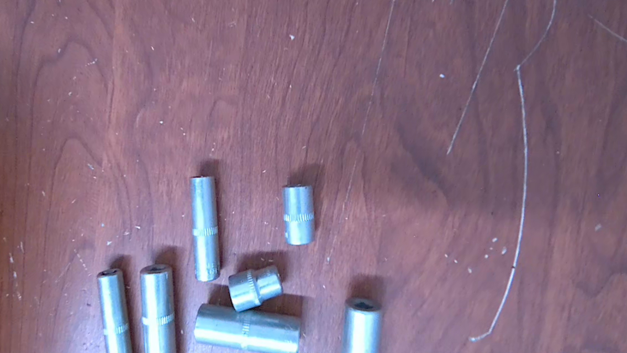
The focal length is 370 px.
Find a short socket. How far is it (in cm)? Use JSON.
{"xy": [257, 283], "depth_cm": 16.4}
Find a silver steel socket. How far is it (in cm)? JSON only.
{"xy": [253, 332], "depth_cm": 16.4}
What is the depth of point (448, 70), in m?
0.159
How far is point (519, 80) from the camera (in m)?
0.156
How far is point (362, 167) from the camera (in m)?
0.167
